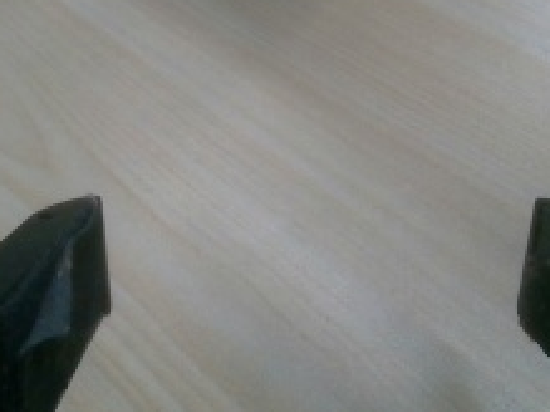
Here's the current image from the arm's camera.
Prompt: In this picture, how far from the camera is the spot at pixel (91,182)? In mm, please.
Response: 159 millimeters

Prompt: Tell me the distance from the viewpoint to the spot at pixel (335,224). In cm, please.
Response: 14.9 centimeters

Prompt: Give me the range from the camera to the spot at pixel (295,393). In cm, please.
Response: 12.8 centimeters

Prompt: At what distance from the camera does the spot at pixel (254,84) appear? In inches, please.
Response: 6.9 inches

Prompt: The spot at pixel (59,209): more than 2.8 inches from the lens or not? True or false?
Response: true

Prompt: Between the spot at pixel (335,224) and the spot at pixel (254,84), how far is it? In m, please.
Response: 0.057 meters

